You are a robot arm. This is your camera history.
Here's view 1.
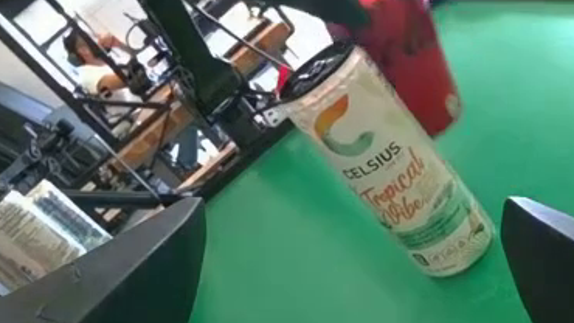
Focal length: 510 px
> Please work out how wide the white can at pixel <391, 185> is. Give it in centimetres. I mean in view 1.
5.4 cm.
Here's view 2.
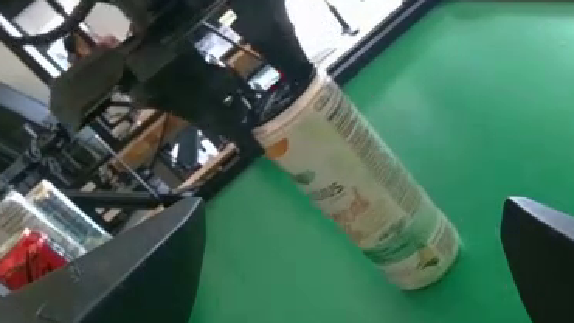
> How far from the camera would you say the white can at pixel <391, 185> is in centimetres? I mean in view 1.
29.4 cm.
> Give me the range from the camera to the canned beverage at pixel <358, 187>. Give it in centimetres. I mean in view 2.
29.6 cm.
